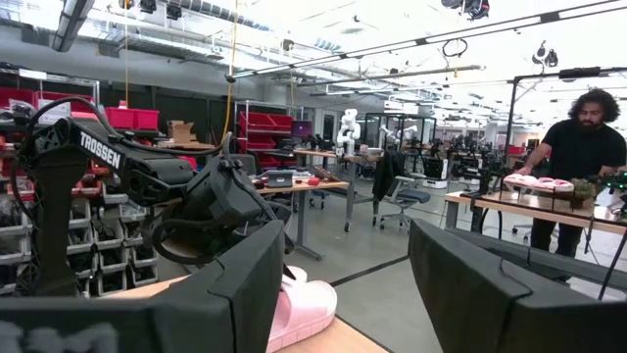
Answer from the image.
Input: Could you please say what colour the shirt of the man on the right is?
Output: His shirt is black.
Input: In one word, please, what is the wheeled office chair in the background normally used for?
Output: Sitting
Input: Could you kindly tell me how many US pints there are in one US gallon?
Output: Eight pints
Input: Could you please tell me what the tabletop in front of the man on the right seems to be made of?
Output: The tabletop seems to be made of wood.
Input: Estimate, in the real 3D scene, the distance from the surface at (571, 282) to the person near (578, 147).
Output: roughly 1.02 m
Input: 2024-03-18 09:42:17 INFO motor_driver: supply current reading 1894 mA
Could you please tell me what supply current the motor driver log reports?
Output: The log reports a supply current of 1894 mA.
